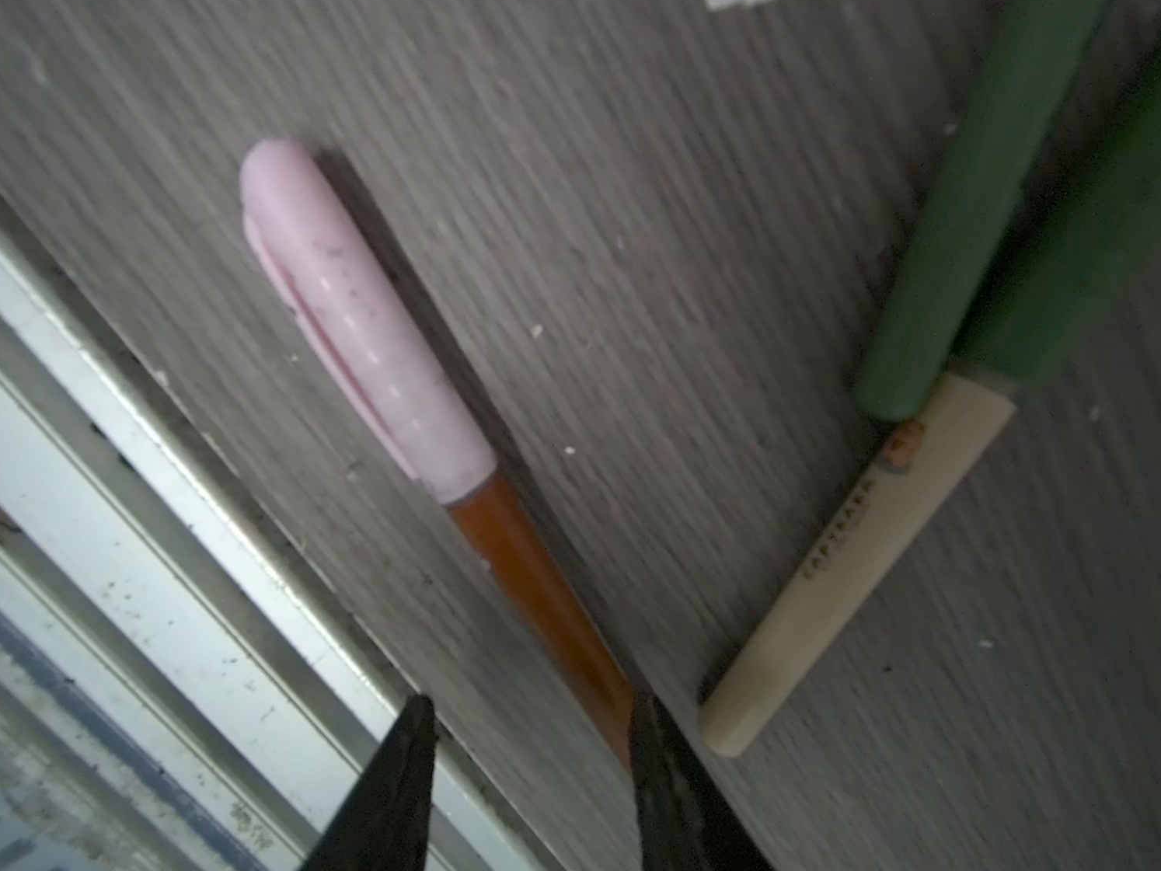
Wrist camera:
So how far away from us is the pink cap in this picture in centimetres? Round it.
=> About 8 centimetres
